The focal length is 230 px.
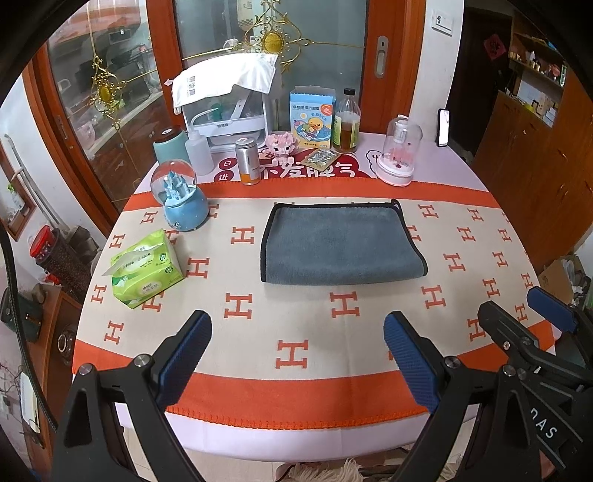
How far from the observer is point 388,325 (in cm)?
10.8

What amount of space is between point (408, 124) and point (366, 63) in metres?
0.34

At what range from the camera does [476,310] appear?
0.34 m

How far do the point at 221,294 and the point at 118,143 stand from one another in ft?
4.95

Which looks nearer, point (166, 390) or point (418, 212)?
point (166, 390)

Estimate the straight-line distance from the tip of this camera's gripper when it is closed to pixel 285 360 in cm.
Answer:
22.2

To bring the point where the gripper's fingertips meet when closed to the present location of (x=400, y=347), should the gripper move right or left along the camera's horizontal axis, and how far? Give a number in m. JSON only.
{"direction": "right", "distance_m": 0.050}

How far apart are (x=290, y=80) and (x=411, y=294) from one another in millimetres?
733

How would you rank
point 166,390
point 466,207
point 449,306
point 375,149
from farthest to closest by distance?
point 375,149, point 466,207, point 449,306, point 166,390

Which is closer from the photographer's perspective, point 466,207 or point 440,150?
point 466,207

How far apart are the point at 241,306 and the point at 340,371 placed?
0.616 feet

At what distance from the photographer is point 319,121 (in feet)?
1.88

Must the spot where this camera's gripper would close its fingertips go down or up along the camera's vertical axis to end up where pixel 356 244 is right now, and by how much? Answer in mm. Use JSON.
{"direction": "up", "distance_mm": 48}

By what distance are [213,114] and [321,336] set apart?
2.138 feet

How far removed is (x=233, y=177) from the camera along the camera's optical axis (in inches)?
22.53

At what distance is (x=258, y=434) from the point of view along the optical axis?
243 mm

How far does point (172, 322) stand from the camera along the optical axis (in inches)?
13.50

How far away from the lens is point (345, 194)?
51.8 centimetres

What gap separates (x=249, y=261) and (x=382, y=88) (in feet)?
2.39

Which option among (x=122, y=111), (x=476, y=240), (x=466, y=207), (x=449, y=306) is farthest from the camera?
(x=122, y=111)

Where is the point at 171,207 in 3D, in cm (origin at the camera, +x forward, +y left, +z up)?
(40.9, 25.1, 8.9)

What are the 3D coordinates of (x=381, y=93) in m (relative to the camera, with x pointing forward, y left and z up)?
(0.618, -0.302, 0.554)

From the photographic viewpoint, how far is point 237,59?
0.43 metres

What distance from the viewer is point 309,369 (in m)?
0.30

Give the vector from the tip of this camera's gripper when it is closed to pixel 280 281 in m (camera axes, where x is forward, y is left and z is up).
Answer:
(0.236, 0.024, -0.014)

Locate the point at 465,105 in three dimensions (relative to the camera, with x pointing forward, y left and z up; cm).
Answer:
(185.9, -220.8, 189.2)

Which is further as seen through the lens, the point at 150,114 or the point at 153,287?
the point at 150,114
